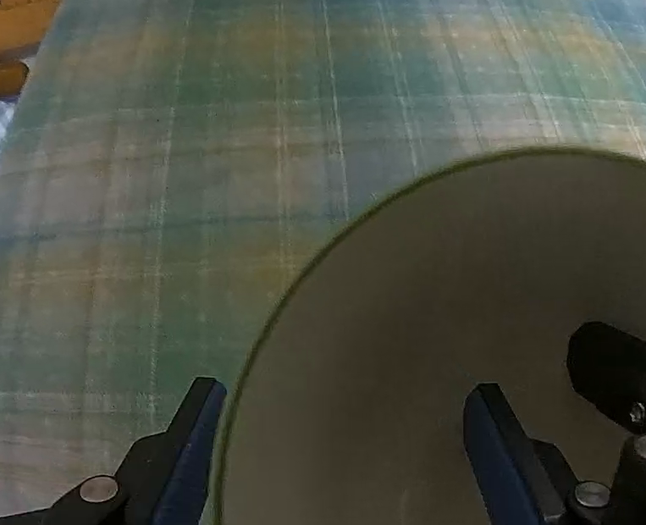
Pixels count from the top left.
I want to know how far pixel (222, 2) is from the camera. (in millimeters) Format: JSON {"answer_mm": 258}
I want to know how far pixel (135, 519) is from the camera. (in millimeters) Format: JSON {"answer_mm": 68}
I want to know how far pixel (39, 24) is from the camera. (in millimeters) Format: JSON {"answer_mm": 573}
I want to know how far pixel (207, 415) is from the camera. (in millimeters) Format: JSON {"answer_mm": 98}
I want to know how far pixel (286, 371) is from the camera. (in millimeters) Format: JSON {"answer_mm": 85}
